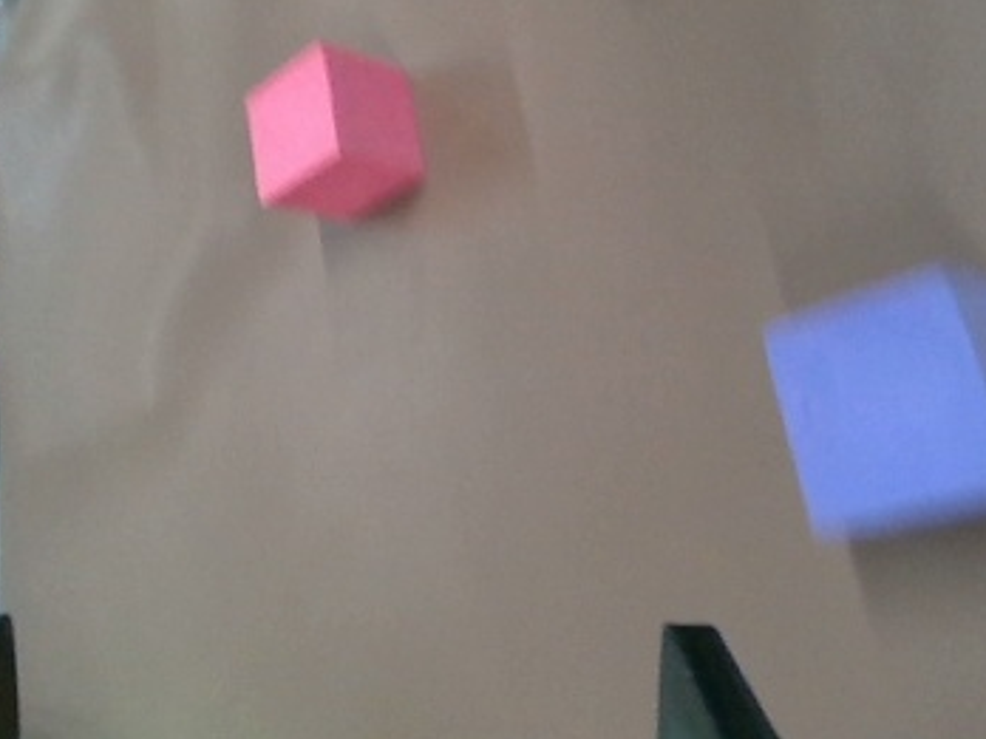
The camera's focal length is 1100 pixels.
Query: Could a parallel gripper set to 100 mm close around the red foam cube @ (335,128)? (yes/no)
Result: Yes
Query: Roughly how far is the purple-indigo foam cube @ (913,397) from the red foam cube @ (335,128) in the actual scene? Tell me briefly.
Result: About 278 mm, straight-line.
Query: At what distance from the camera does the red foam cube @ (335,128) appear? Tell me briefly.
Result: It's 495 mm away.
Query: Could you estimate how far the purple-indigo foam cube @ (913,397) is from the camera? Tell me briefly.
Result: 300 mm or so.
